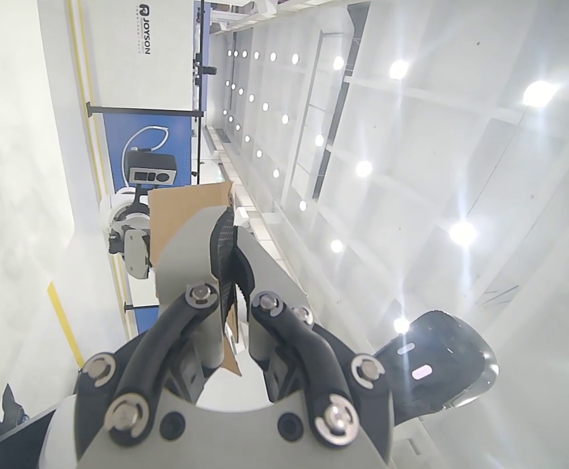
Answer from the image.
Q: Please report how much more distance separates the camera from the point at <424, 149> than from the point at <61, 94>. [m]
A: 2.74
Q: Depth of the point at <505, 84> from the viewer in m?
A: 3.61
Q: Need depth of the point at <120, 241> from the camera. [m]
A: 0.33
